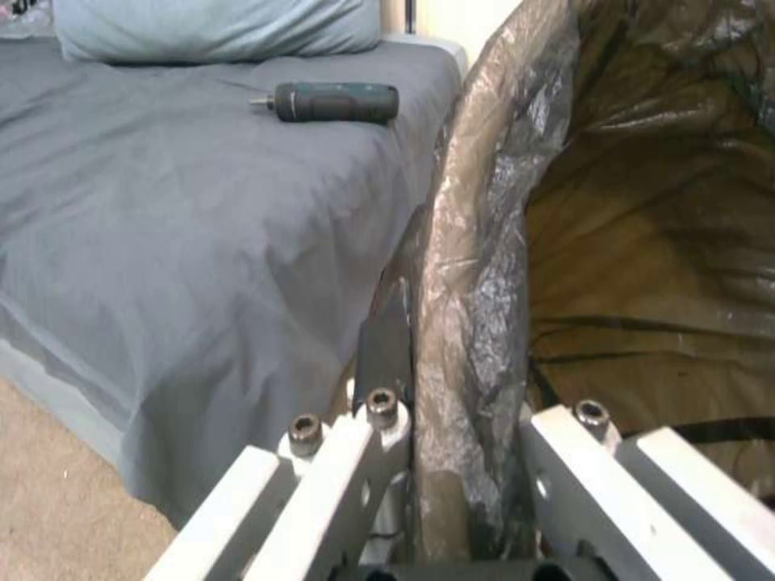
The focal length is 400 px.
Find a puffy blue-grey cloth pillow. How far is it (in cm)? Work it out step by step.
Pixel: (111, 31)
Edge pixels: (56, 31), (380, 31)
Apparent size = 380 - 56 = 324 px
Real size ~ 63.5 cm
Distance from the camera = focal length * real size / apparent size = 400 * 63.5 / 324 = 78.4 cm
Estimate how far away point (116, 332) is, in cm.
29.3
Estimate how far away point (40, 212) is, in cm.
38.7
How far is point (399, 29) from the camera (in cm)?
89.1
